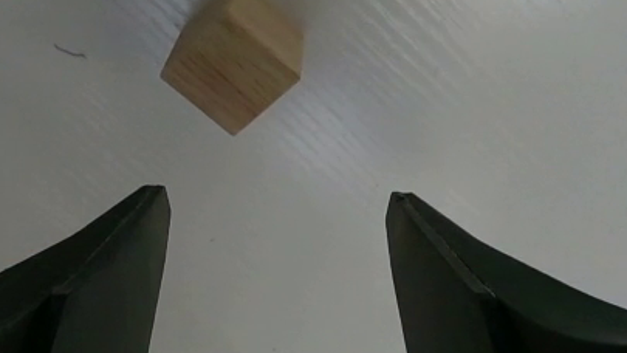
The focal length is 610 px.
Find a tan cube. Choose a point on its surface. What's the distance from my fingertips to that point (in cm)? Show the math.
Where the fingertips would meet: at (272, 203), depth ≈ 14.9 cm
Tan cube: at (236, 56), depth ≈ 16.7 cm
Forward = object depth - fingertip depth = 16.7 - 14.9 = 1.8 cm
Right of the fingertips ≈ -1.0 cm
Down from the fingertips ≈ -3.7 cm
Total distance = √(forward² + right² + down²) = √(1.8² + (-1.0)² + (-3.7)²) = 4.2 cm
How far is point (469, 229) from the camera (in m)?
0.235
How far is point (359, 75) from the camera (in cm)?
20.1
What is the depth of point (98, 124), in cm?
21.7
